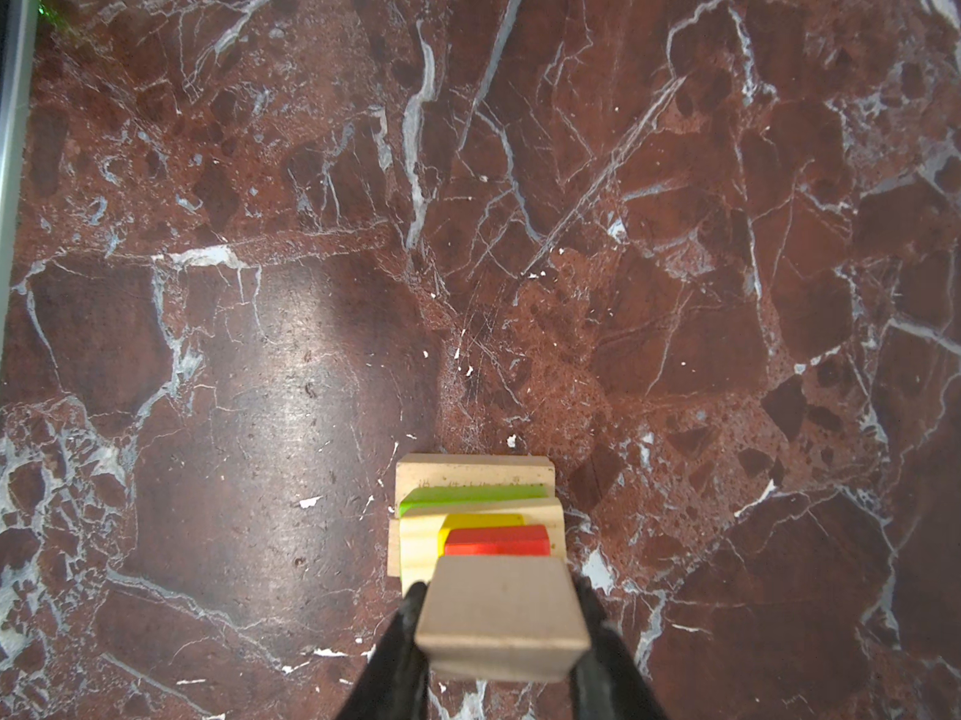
The true length of the tan wooden block located at x=499, y=628, not its pixel size, is 3.0 cm.
The image puts the tan wooden block located at x=499, y=628 at a depth of 7.4 cm.
